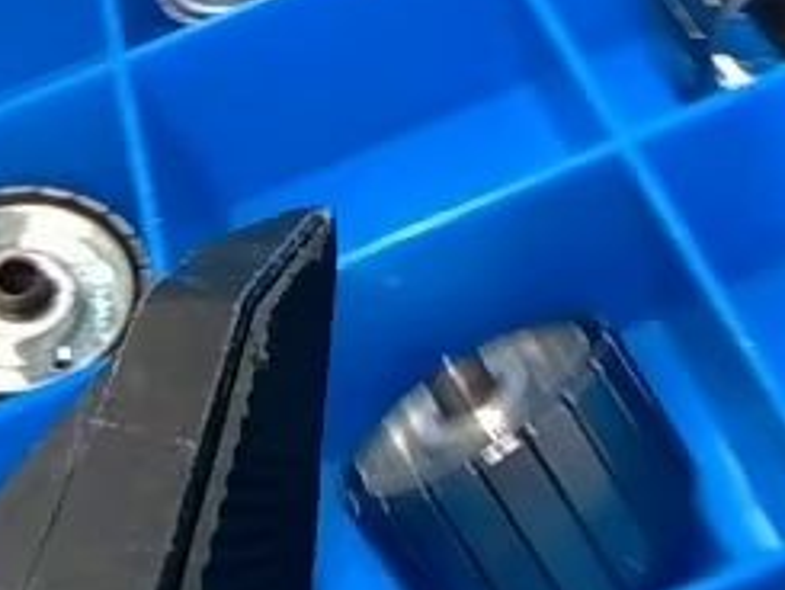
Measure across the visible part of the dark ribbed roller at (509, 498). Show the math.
True size ~ 3.4 cm
Opposite edges: (392, 566), (662, 411)
Size in pixels = sqrt((662 - 392)**2 + (566 - 411)**2) = 311 px
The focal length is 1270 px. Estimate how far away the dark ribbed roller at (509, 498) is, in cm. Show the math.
Distance from the camera = focal length * true size / size in pixels = 1270 * 3.4 / 311 = 13.9 cm
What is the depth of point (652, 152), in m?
0.144
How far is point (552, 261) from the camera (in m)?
0.147
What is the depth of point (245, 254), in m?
0.088
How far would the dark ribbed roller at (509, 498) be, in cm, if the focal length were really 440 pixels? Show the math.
Distance from the camera = focal length * true size / size in pixels = 440 * 3.4 / 311 = 4.8 cm
